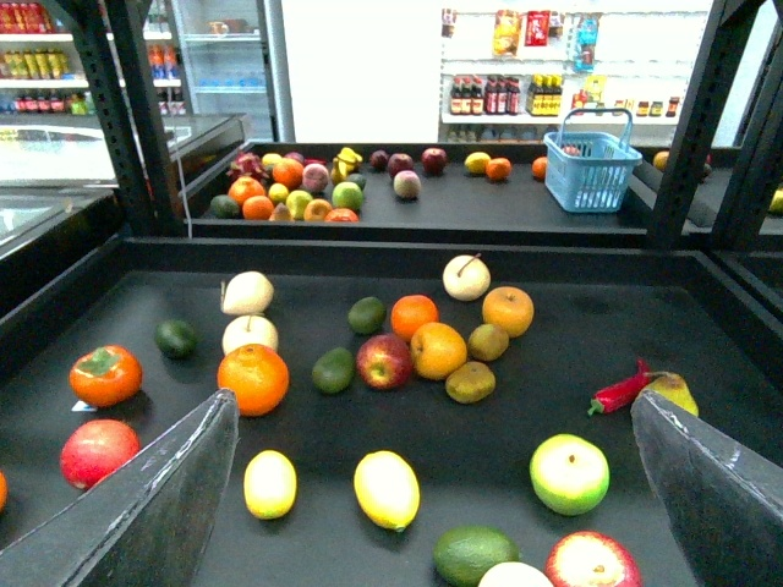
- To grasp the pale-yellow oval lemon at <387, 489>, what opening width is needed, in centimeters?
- 8 centimeters
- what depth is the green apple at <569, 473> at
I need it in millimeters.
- 523 millimeters
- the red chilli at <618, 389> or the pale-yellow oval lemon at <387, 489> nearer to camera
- the pale-yellow oval lemon
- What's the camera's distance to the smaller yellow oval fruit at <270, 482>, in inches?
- 21 inches
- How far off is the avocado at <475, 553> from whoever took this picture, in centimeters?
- 46 centimeters
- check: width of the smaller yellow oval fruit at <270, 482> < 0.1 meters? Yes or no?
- yes
